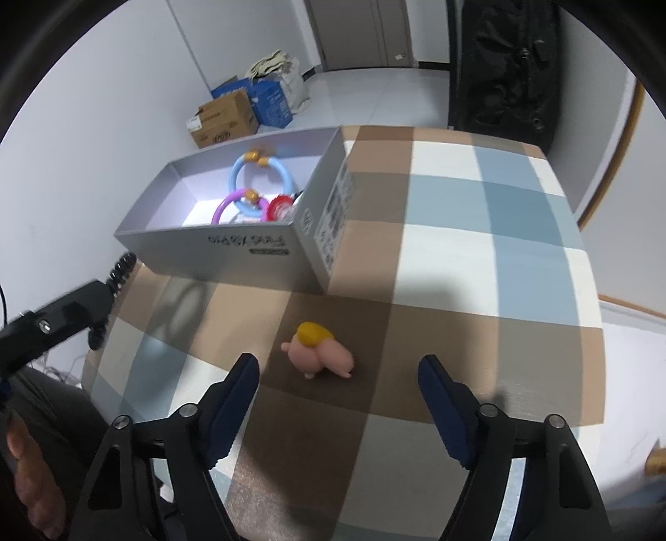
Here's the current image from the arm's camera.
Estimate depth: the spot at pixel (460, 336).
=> about 12.5 cm
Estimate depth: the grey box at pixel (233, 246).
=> about 12.6 cm
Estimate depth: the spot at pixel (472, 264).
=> about 14.4 cm
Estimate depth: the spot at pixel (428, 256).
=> about 15.3 cm
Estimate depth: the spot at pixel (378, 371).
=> about 12.6 cm
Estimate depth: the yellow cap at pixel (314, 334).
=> about 11.7 cm
